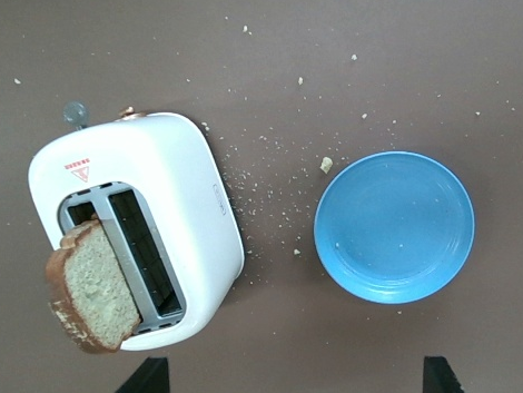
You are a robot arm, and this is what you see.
<question>Is a small leftward camera yaw a good way to centre the blue plate located at x=394, y=220?
A: yes B: no</question>
<answer>B</answer>
<question>Taking min over x of the image's centre point and the toaster, which would be picked, the centre or the object?
A: the object B: the centre</question>
<answer>A</answer>
<question>Would the toaster be in the half of this photo touching the neighbouring image if the neighbour went on the right?
A: no B: yes</question>
<answer>A</answer>
